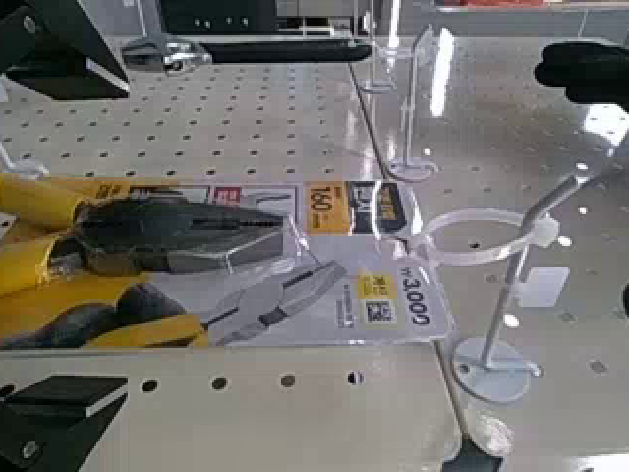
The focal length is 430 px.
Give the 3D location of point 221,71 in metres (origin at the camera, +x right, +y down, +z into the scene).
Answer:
(-0.106, -0.187, 0.487)

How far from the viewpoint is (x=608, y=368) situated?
185 millimetres

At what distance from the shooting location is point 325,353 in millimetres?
193

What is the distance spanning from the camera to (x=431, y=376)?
0.601ft

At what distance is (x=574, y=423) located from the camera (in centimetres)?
16.6

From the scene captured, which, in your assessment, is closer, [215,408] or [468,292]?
[215,408]

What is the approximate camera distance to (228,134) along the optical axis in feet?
1.19

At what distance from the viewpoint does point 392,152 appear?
34.0cm

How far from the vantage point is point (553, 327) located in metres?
0.20

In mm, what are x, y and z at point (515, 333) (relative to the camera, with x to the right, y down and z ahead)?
(97, 47, 201)

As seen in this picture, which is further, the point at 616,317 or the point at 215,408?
the point at 616,317

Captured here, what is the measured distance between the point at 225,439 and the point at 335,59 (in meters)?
0.21

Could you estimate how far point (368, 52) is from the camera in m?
0.26

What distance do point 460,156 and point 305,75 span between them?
22.7 centimetres

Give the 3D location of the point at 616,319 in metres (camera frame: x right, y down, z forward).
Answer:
(0.151, 0.042, 0.206)

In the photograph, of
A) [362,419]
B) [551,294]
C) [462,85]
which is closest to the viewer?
[551,294]

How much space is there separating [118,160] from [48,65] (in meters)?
0.23

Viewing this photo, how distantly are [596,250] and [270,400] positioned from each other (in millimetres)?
207

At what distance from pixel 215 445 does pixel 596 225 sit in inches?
10.12

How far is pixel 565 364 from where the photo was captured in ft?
0.61

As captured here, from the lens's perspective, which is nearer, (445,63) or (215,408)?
(215,408)

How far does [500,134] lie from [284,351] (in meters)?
0.28

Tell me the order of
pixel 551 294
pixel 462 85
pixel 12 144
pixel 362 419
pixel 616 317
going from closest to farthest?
pixel 551 294 → pixel 362 419 → pixel 616 317 → pixel 12 144 → pixel 462 85
